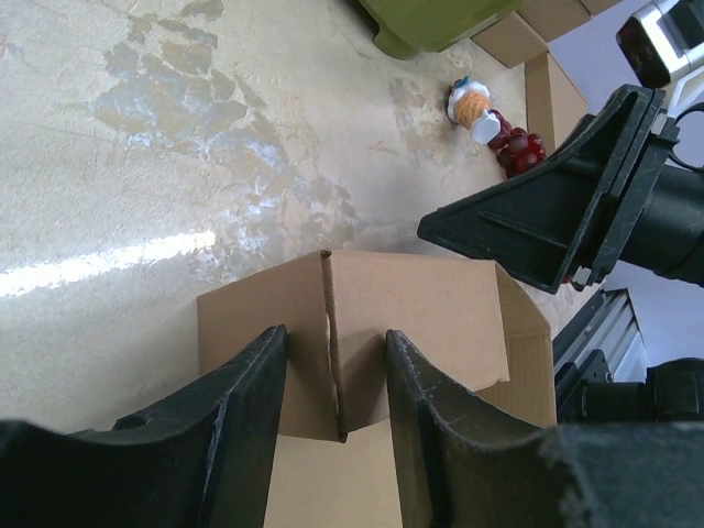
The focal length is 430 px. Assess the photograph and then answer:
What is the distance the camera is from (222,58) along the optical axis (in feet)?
0.809

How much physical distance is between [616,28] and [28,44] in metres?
0.700

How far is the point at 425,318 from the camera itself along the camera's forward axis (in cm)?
16.7

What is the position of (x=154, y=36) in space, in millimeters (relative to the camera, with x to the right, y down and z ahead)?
(-106, -120, 220)

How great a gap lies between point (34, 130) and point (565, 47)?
706mm

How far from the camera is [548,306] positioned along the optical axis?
487 mm

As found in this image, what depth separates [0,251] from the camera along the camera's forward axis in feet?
0.528

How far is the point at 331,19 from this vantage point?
1.051ft

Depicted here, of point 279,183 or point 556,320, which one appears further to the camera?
point 556,320

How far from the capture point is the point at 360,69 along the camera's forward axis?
1.090ft

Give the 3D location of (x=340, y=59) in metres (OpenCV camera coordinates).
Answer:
(-0.014, -0.155, 0.318)

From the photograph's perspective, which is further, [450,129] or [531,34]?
[531,34]

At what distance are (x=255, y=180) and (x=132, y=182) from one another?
0.067 metres

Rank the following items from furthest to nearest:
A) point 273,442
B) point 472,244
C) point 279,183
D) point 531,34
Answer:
point 531,34 → point 279,183 → point 472,244 → point 273,442

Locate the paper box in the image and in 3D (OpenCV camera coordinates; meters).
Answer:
(440, 314), at (0.033, 0.019, 0.174)

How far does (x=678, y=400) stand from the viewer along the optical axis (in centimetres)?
38.2

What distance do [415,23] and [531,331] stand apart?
9.48 inches

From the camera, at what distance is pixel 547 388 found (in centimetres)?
23.5
